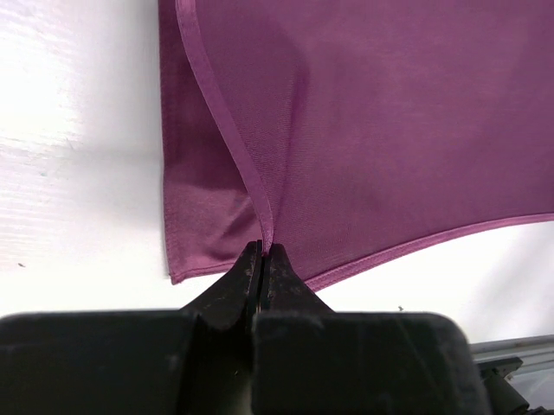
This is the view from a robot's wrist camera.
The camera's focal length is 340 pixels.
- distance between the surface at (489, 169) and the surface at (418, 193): 0.071 meters
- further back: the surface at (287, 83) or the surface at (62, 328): The surface at (287, 83)
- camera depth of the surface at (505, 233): 0.341 meters
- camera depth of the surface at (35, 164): 0.152 meters
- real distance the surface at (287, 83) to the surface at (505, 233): 0.295 meters
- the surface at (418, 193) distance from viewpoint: 0.250 meters
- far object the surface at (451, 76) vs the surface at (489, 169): The surface at (489, 169)
